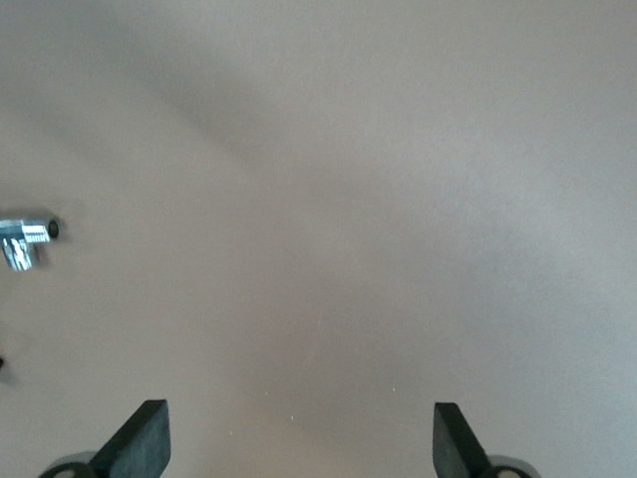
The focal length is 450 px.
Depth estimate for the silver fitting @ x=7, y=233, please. Around 31.7 cm
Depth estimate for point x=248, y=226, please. Around 33.8 cm
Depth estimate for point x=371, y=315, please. Around 36.6 cm
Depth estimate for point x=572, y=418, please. Around 41.0 cm
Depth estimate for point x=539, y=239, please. Around 34.4 cm
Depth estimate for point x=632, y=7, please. Around 28.7 cm
